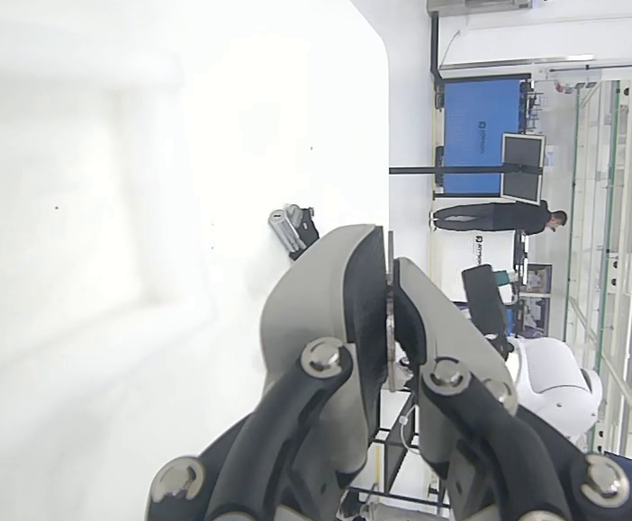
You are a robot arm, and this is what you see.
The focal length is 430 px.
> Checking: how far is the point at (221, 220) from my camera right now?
About 369 millimeters.
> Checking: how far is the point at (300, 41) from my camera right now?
About 475 millimeters.
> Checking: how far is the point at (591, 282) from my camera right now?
About 5654 millimeters.
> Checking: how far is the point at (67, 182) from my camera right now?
About 242 millimeters.
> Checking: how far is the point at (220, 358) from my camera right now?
About 377 millimeters.
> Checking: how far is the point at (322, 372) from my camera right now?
About 91 millimeters.
